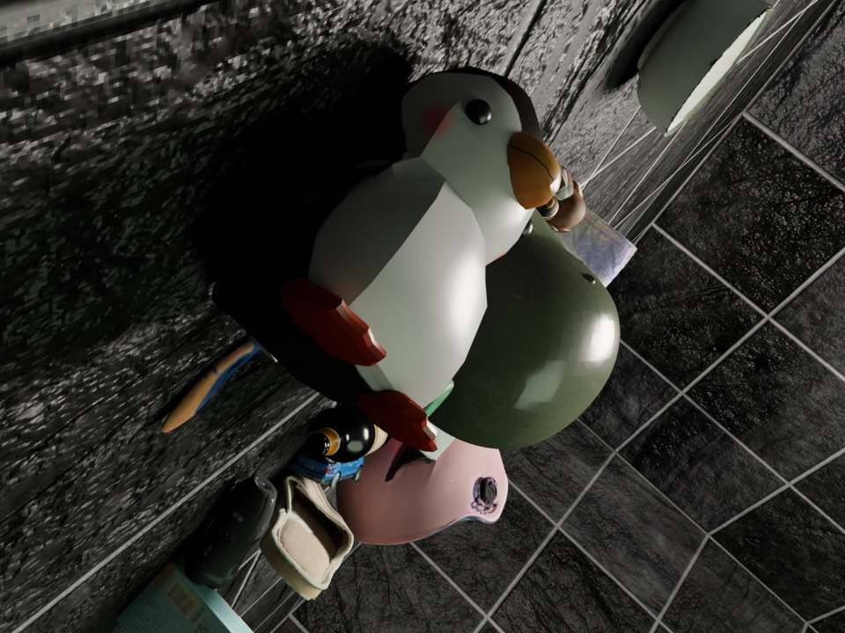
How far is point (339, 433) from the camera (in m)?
0.83
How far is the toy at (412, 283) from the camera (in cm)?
41.6
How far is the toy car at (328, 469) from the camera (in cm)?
93.6
